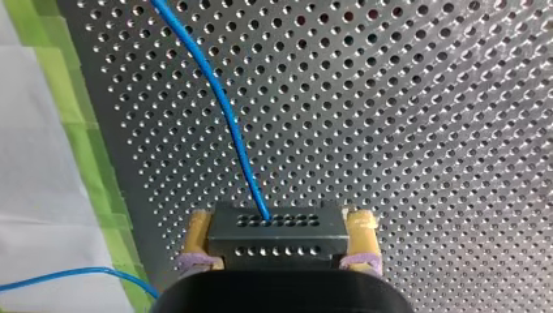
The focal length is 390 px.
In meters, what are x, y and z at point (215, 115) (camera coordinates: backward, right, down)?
(-0.396, -0.063, -0.053)

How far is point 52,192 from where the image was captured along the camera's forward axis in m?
0.484

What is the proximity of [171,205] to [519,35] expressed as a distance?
391mm

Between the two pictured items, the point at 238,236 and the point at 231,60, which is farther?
the point at 231,60

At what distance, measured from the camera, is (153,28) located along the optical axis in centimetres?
35.2

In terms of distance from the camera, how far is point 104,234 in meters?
0.511

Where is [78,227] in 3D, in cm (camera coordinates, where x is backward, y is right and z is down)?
(-51.3, -25.9, 7.8)

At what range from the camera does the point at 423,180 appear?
0.417 m

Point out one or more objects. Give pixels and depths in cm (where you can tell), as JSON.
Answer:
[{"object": "black connector", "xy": [274, 240], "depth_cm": 11.3}, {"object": "blue cable", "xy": [226, 108]}]

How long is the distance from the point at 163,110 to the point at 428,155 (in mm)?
273

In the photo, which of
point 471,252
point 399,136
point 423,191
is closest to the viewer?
point 399,136

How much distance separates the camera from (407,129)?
0.385m

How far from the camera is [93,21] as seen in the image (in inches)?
13.94

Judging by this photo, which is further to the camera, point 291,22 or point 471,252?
point 471,252

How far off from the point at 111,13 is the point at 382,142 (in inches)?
11.01

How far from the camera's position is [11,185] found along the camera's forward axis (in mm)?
495

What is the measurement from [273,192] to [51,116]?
25.0 centimetres

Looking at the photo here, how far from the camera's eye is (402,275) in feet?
1.649
